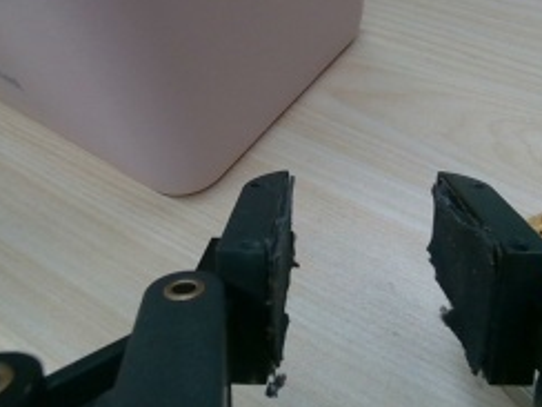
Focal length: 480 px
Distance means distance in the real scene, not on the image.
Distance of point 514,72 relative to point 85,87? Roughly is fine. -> 19 cm
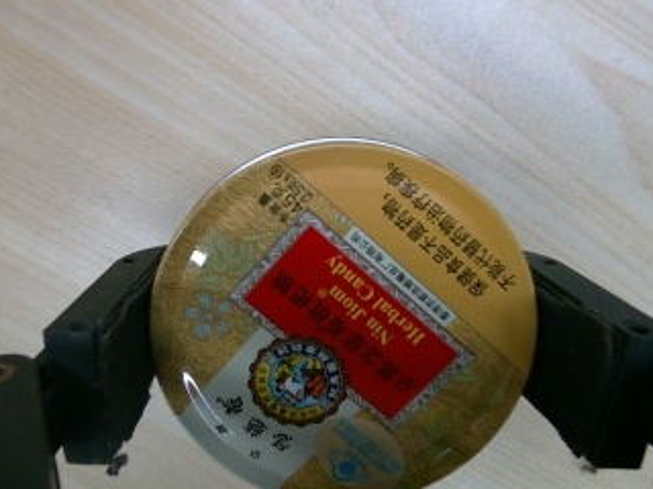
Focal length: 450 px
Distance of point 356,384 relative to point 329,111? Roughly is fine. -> 7 cm
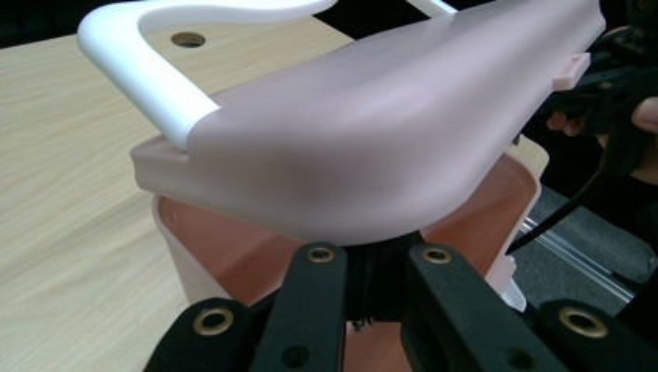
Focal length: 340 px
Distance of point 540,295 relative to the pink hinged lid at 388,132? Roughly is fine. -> 129 cm
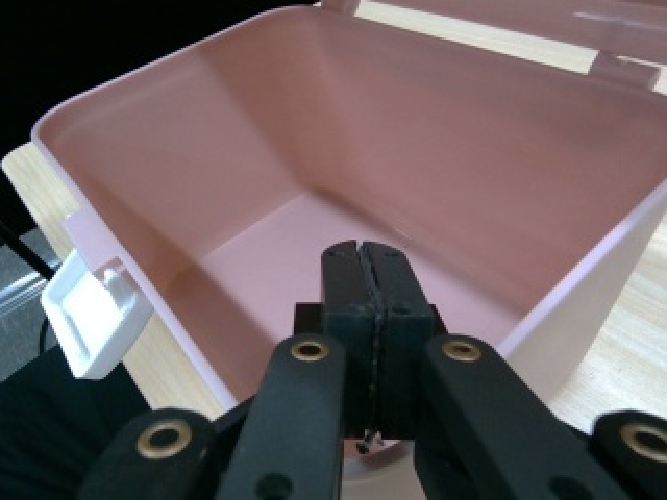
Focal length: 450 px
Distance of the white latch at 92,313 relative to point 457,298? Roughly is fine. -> 18 cm
